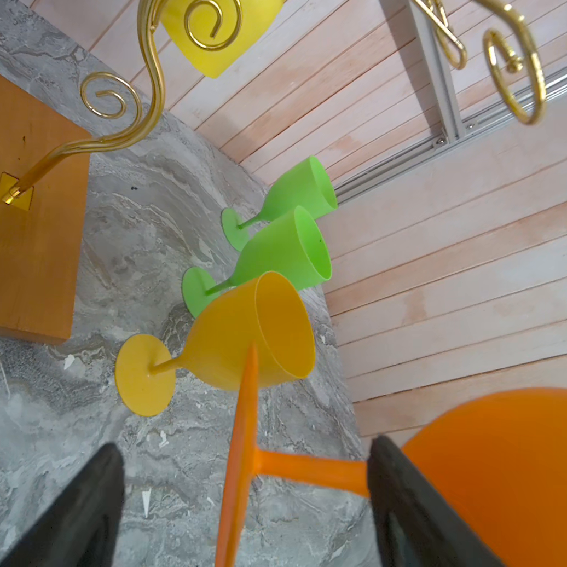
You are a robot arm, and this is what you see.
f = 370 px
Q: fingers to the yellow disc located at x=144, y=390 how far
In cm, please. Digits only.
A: 27.9
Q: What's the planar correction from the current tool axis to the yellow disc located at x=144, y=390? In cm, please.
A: left 9.6 and down 18.1
